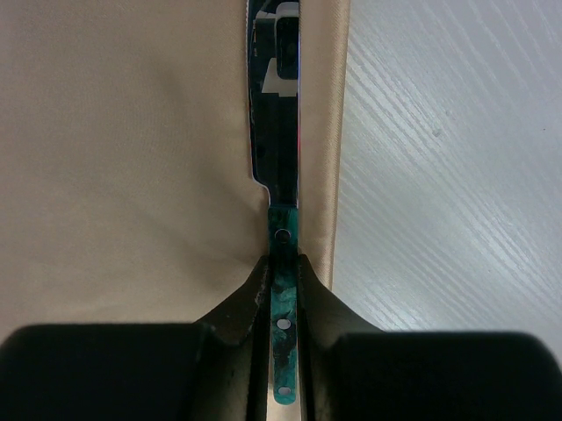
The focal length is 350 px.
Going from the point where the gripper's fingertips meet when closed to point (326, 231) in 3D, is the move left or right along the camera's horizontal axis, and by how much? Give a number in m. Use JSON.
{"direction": "right", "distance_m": 0.019}

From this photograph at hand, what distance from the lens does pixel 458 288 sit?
17.4cm

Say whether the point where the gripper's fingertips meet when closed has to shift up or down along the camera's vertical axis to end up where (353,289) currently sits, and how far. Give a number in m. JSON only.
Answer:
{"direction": "down", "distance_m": 0.019}

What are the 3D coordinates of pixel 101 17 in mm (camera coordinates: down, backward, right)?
(-61, -106, -58)

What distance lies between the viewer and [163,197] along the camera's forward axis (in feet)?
0.44

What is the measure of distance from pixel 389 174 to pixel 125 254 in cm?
11.5

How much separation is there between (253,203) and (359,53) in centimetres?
6.8

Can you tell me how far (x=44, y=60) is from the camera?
0.11 metres

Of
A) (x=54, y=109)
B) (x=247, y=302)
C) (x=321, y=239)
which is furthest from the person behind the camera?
(x=321, y=239)

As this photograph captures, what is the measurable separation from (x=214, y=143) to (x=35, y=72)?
0.200ft

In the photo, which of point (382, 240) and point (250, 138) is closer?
point (250, 138)

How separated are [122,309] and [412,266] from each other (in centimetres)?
13.7

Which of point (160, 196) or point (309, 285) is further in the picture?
point (160, 196)

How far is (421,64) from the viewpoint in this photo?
12.4 centimetres

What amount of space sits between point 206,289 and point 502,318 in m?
0.16

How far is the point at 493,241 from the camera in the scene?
16.3 centimetres

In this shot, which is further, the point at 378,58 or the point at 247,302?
the point at 378,58

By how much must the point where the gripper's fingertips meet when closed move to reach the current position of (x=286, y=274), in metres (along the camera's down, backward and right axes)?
(0.002, 0.035, 0.002)

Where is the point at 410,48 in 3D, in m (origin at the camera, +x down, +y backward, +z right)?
(-0.058, -0.121, 0.044)

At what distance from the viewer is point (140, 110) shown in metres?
0.12

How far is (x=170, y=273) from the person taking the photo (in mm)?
151

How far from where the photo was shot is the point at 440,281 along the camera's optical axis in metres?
0.17

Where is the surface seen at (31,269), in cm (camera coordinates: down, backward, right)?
(2.4, -14.2, -10.7)

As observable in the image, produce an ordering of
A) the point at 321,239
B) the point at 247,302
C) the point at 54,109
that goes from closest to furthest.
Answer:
the point at 247,302 < the point at 54,109 < the point at 321,239

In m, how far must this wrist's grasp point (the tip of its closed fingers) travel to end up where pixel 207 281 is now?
0.04

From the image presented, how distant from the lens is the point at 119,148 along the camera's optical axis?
125 millimetres

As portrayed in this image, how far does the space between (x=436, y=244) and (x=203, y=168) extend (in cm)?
11.1
